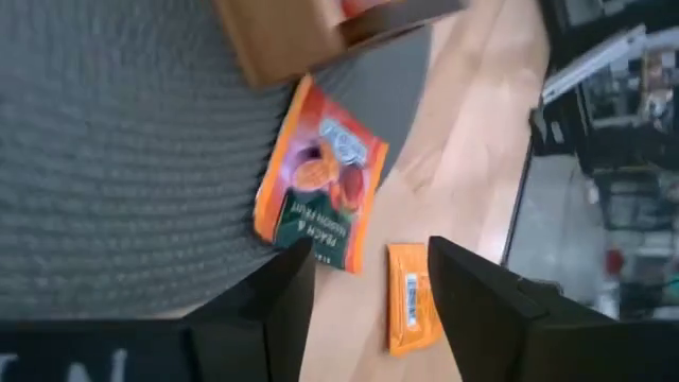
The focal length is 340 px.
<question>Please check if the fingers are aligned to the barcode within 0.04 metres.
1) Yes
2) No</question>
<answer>2</answer>
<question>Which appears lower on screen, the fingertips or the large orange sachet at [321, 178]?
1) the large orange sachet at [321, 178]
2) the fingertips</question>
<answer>2</answer>
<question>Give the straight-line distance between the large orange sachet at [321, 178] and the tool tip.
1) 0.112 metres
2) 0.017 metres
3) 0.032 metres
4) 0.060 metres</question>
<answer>4</answer>
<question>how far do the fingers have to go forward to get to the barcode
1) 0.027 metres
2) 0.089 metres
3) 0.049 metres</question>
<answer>2</answer>
